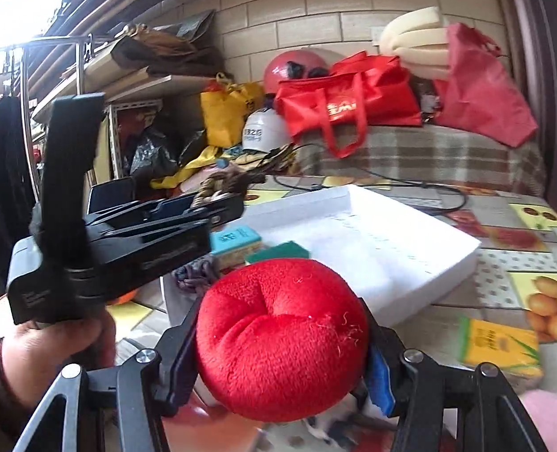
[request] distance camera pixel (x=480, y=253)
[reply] 10.5 inches
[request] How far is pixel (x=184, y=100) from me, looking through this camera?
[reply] 38.7 inches
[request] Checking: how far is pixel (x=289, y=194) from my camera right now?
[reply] 20.9 inches
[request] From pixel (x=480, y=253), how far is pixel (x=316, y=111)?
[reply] 20.5 inches
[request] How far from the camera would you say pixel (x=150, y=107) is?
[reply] 38.6 inches
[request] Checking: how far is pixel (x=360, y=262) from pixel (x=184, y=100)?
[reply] 39.6 inches
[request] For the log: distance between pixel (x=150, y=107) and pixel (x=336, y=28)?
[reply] 31.6 inches
